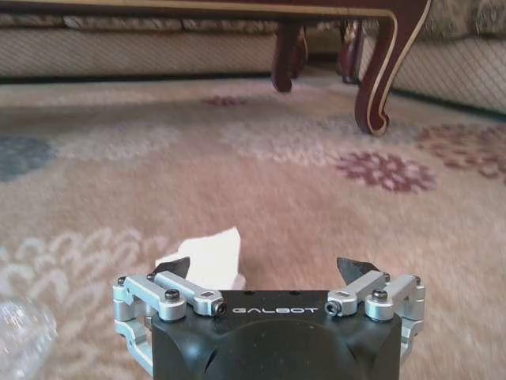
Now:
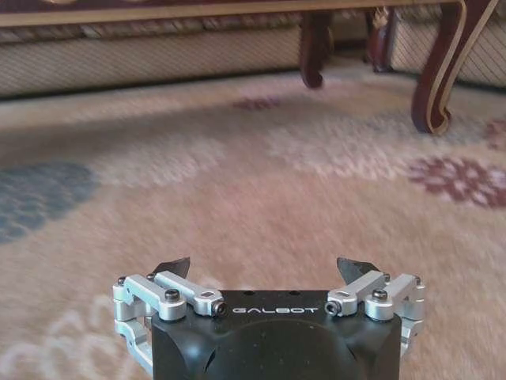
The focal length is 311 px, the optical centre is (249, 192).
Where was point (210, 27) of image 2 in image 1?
[190, 27]
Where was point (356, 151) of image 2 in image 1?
[299, 143]
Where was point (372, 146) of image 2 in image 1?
[314, 140]
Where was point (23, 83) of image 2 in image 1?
[0, 67]
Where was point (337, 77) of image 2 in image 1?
[308, 84]
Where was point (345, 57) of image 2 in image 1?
[321, 68]
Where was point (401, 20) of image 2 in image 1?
[367, 36]
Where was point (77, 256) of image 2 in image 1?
[17, 209]
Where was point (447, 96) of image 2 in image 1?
[384, 101]
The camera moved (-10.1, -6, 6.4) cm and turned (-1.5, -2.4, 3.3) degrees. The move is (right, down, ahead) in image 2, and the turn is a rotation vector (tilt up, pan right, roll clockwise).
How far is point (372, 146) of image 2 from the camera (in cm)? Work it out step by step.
Match in image 1: (314, 140)
Lens distortion: small
With the camera's turn undone = (314, 140) rotated by (1.5, 2.4, -3.3) degrees = (325, 127)
Shift in x = 325 − 372 = -47 px
Pixels from centre = 325 − 249 = 76 px
Depth = (focal length × move right − pixels from centre × move ahead) / shift = (311 × (-10.1) − 76 × 6.4) / (-47) = (-3141.1 − 486.4) / (-47) = -3627.5 / (-47) = 77.2 cm
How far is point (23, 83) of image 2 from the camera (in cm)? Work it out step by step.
Match in image 1: (0, 67)
Lens distortion: small
With the camera's turn undone = (0, 67) rotated by (1.5, 2.4, -3.3) degrees = (12, 76)
Shift in x = 12 − 23 = -11 px
Pixels from centre = 12 − 249 = -237 px
Depth = (focal length × move right − pixels from centre × move ahead) / shift = (311 × (-10.1) − (-237) × 6.4) / (-11) = (-3141.1 − (-1516.8)) / (-11) = -1624.3 / (-11) = 147.7 cm
